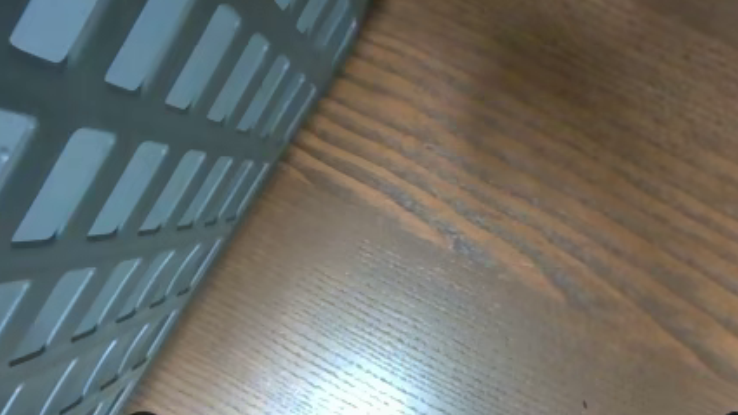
### What's the distance from my viewpoint to the spot at x=466, y=35, in centimeters? Leave out the unit.
27.5

### What distance separates the spot at x=584, y=405 from the camera, in centimeters? Leave out the unit.
25.4

### Quick one: depth of the spot at x=598, y=238, in centimeters? Leave out the unit.
25.7

### Distance of the spot at x=652, y=151 from the lens, in centimeters? Leave out the unit.
25.4

